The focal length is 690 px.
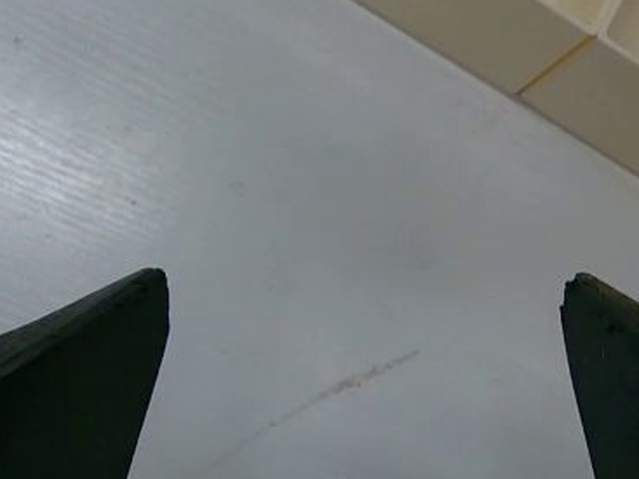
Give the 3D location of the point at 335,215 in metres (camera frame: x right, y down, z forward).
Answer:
(0.007, -0.010, 0.270)

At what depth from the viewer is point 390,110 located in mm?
276

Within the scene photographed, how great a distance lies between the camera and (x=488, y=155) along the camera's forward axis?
27.8cm

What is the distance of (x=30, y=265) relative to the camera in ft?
0.844

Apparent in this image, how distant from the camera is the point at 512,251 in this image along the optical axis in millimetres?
276

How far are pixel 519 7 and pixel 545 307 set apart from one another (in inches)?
4.79

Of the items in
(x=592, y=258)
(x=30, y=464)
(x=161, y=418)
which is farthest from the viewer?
(x=592, y=258)

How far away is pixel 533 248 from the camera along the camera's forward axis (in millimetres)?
277

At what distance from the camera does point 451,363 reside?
0.883ft

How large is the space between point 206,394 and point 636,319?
183 millimetres

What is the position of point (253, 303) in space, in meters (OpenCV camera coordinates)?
(-0.024, 0.024, 0.264)

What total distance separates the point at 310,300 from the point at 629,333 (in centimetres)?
17.0

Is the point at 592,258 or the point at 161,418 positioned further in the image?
the point at 592,258

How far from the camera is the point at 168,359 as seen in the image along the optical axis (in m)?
0.259

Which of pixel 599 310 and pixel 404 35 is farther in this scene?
pixel 404 35

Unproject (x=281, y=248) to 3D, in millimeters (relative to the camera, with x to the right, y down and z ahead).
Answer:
(-14, 3, 266)

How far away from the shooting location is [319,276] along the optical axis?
10.52 inches

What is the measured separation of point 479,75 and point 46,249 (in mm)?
182

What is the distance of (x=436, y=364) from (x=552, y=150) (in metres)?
0.102

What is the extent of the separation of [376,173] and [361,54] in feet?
0.163

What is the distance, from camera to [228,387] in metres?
0.261

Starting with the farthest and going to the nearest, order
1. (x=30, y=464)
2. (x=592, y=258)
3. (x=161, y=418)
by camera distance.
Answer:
1. (x=592, y=258)
2. (x=161, y=418)
3. (x=30, y=464)
